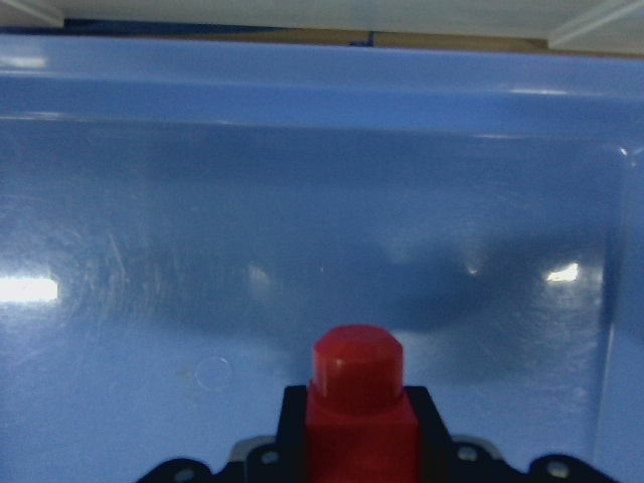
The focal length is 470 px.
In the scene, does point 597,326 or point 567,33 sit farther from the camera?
point 597,326

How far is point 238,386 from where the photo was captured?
0.679ft

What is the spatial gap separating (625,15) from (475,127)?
0.196ft

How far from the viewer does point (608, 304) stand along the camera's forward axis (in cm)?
20.1

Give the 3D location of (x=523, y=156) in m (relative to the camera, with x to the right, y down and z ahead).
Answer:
(0.082, -0.035, 0.192)

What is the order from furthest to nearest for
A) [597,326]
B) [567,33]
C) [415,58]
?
[597,326] > [567,33] > [415,58]

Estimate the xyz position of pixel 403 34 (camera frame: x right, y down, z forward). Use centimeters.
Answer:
(3.1, -8.3, 18.6)

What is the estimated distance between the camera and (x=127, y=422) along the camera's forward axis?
0.209 m

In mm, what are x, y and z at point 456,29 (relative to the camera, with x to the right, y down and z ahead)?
(51, -83, 182)

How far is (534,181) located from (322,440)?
5.34 inches

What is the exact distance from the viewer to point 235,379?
206mm

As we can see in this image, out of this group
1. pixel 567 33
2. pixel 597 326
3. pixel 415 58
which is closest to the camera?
pixel 415 58

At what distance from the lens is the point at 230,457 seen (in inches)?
4.49

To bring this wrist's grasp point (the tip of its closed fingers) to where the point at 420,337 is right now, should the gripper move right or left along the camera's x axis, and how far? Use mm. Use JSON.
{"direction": "right", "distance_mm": 29}

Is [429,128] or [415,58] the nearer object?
[415,58]

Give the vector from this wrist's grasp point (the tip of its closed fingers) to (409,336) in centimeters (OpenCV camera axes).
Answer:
(2.4, -1.7, 4.3)

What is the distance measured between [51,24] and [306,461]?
186 mm

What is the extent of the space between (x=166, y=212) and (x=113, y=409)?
9.3cm

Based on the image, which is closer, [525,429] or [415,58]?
[415,58]

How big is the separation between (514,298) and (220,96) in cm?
14.6

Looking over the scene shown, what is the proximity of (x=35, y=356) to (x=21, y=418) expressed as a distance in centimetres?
3.1

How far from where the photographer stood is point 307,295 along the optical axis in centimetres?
20.1

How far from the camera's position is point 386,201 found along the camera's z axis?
19.5 centimetres

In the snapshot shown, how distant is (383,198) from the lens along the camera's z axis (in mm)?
195

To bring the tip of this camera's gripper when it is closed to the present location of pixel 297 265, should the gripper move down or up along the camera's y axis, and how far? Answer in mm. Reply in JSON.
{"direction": "up", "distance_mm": 48}

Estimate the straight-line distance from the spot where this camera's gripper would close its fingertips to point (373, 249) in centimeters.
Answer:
6.7

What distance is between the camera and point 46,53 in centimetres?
15.6
